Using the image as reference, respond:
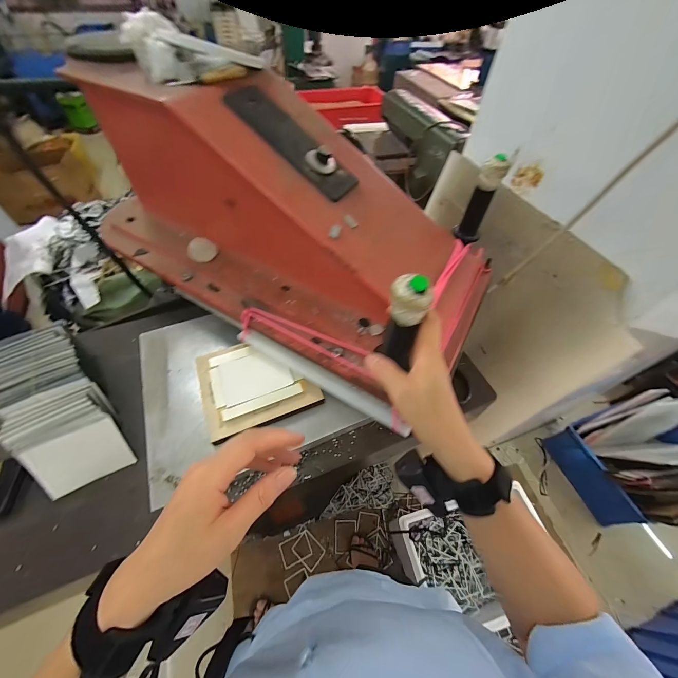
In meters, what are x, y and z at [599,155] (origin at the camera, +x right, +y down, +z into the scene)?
(0.424, -0.299, 0.477)

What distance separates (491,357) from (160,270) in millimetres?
772

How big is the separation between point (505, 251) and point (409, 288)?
51.4 centimetres

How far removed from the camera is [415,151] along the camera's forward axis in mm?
1167

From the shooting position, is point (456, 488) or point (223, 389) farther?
point (223, 389)

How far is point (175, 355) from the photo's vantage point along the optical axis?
1.723 feet

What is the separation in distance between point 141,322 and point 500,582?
2.359ft

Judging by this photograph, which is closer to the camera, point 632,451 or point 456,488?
point 456,488

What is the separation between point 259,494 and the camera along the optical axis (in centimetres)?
22.5

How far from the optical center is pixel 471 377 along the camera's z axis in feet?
1.803

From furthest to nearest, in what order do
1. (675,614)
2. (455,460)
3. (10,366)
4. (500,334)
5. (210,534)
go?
(675,614)
(500,334)
(10,366)
(455,460)
(210,534)

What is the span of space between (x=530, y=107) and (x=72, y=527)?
40.63 inches

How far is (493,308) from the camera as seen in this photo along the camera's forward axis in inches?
27.64

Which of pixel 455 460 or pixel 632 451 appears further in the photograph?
pixel 632 451

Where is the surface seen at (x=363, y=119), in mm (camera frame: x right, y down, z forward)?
(155, -1399, 1865)

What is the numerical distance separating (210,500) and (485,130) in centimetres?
86.9

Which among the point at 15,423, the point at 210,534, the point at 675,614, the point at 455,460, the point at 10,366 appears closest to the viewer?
the point at 210,534

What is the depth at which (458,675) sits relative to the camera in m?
0.198

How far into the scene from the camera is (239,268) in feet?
1.696

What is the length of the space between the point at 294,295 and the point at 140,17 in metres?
0.435

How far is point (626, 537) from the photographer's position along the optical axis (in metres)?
1.192

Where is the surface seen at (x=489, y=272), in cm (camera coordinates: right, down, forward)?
(28.4, -12.5, 55.3)

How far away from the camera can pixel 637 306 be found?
501mm
